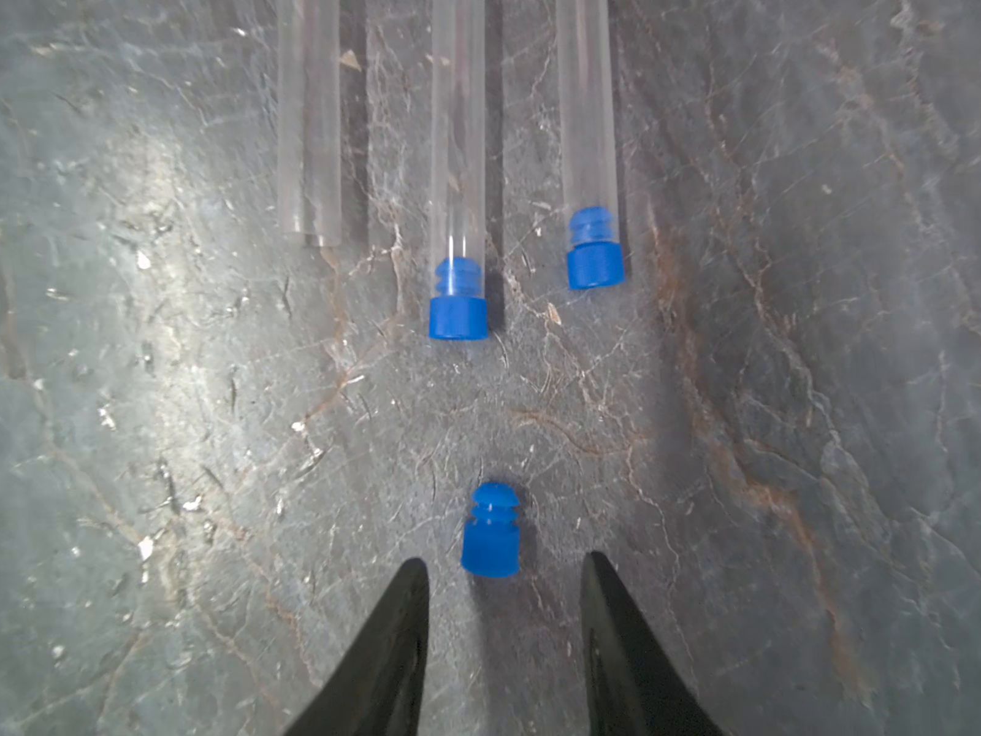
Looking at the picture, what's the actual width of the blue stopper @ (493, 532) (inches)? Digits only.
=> 0.6
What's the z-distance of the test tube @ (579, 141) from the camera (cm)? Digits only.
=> 12.2
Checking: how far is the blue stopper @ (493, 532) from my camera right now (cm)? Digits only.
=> 11.5
